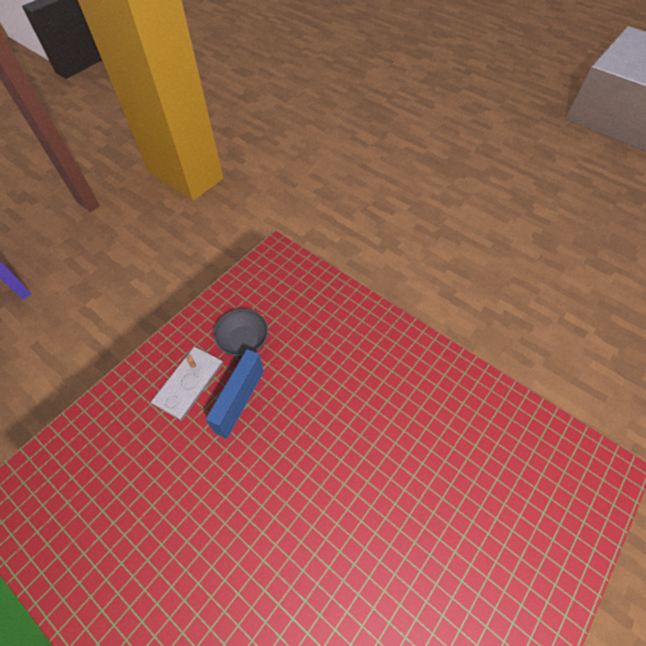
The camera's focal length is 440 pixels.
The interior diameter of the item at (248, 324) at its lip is 10 centimeters.
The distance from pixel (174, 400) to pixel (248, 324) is 20 centimeters.
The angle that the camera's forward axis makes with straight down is 32°.
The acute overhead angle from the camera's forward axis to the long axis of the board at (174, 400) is 28°.
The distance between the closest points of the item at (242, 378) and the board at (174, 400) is 6 centimeters.
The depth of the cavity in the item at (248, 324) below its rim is 3 centimeters.
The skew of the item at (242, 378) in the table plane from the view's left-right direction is 67°.
